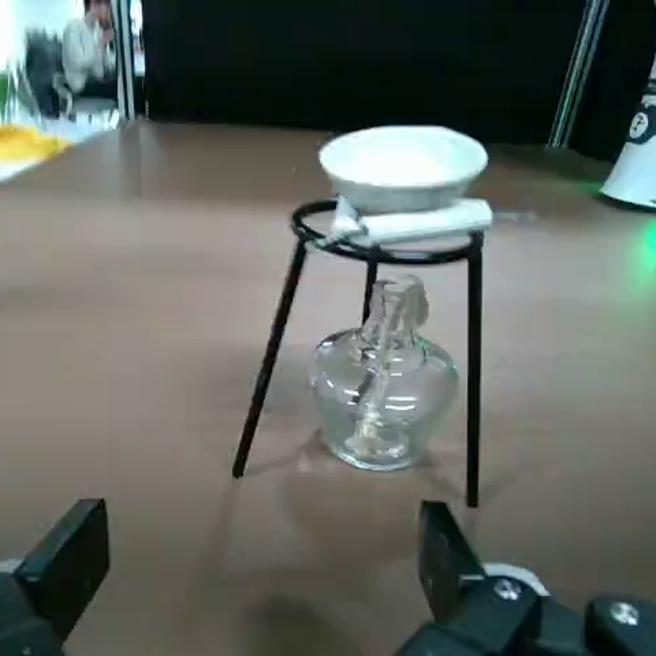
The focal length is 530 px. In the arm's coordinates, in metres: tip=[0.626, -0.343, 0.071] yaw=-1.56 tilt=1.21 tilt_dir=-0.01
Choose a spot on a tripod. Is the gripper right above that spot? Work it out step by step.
Tripod: pixel (474, 369)
Where the gripper would land: (264, 649)
Error right in the picture ≈ 0.092 m
Error up in the picture ≈ 0.099 m
Picture right, in the arm's axes = (cos(yaw), sin(yaw)) = (cos(-1.56), sin(-1.56)) = (0.011, -1.000)
Picture up, in the arm's axes = (-sin(yaw), cos(yaw)) = (1.000, 0.011)
Move = error right × picture right + error up × picture up = 0.092 × (0.011, -1.000) + 0.099 × (1.000, 0.011) = (0.100, -0.091) m
New position = tip + move = (0.626, -0.343) + (0.100, -0.091) = (0.726, -0.434) m
Length of the move = √(0.100² + (-0.091)²) = 0.135 m
Lined up (within 0.02 m)? 0.135 ≥ 0.02, so no
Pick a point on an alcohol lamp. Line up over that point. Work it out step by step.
Alcohol lamp: pixel (383, 397)
Where the gripper would land: (264, 649)
Error right in the picture ≈ 0.051 m
Error up in the picture ≈ 0.101 m
Picture right, in the arm's axes = (cos(yaw), sin(yaw)) = (cos(-1.56), sin(-1.56)) = (0.011, -1.000)
Picture up, in the arm's axes = (-sin(yaw), cos(yaw)) = (1.000, 0.011)
Move = error right × picture right + error up × picture up = 0.051 × (0.011, -1.000) + 0.101 × (1.000, 0.011) = (0.102, -0.050) m
New position = tip + move = (0.626, -0.343) + (0.102, -0.050) = (0.728, -0.393) m
Length of the move = √(0.102² + (-0.050)²) = 0.114 m
Lined up already (within 0.02 m)? 0.114 ≥ 0.02, so no
